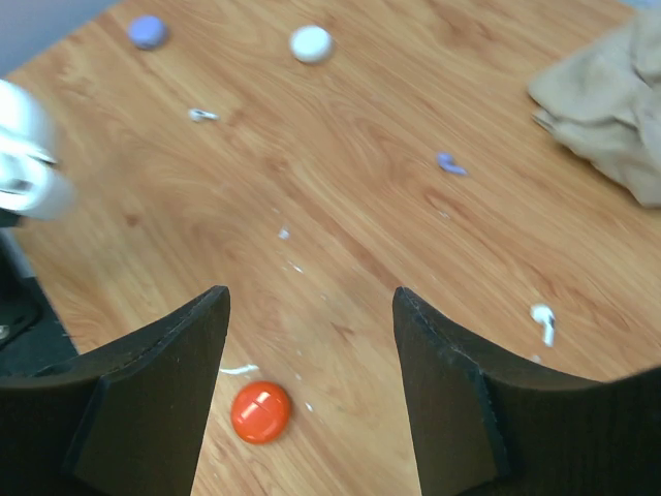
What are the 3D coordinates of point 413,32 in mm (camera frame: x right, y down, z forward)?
(107, -264, 494)

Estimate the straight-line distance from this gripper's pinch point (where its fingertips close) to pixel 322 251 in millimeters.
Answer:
246

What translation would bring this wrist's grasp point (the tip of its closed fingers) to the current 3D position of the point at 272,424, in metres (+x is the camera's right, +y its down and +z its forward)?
(-0.038, 0.124, 0.173)

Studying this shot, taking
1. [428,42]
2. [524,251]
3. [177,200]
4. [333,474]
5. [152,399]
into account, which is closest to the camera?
[152,399]

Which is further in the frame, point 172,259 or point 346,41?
point 346,41

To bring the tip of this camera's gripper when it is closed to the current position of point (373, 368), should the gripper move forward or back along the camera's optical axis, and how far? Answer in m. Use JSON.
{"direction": "forward", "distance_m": 0.197}

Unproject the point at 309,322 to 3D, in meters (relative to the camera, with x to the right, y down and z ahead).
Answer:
(-0.017, 0.071, 0.369)

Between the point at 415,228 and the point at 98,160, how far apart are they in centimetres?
38.2

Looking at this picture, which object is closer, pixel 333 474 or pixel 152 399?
pixel 152 399

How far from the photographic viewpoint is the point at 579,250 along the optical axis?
36.2 centimetres

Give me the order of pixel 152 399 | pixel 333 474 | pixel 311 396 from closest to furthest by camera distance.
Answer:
pixel 152 399 < pixel 333 474 < pixel 311 396

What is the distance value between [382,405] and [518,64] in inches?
15.70

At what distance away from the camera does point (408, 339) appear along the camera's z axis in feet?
0.41

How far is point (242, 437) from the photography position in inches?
12.70

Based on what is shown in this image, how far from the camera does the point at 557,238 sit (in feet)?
1.21

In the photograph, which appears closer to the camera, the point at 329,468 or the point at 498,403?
the point at 498,403

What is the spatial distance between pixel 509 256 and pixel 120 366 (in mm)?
358

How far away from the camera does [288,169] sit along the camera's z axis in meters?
0.44

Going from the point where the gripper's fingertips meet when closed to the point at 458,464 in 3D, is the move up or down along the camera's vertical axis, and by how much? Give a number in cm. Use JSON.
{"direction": "down", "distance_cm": 2.4}

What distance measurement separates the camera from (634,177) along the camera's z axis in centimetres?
34.5

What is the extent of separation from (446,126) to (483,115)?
0.138 ft

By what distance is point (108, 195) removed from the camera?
1.499 ft

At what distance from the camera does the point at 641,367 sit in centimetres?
31.9

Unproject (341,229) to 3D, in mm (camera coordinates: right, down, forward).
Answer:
(14, -15, 401)

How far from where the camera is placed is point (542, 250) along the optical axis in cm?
36.7

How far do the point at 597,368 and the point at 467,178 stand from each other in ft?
0.67

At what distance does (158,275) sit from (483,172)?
34.7 cm
